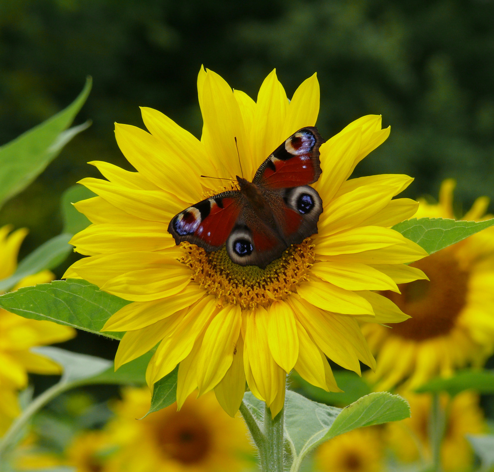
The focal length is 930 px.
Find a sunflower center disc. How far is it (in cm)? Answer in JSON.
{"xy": [249, 276], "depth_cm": 36.6}
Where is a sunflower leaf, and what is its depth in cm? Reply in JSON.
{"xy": [335, 420], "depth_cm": 31.5}
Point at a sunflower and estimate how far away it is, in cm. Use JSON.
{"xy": [229, 293], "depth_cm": 35.0}
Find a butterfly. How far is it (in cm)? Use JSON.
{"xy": [261, 206], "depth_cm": 37.1}
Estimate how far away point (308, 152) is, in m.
0.337
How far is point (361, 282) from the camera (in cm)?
32.1
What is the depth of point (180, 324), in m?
0.330
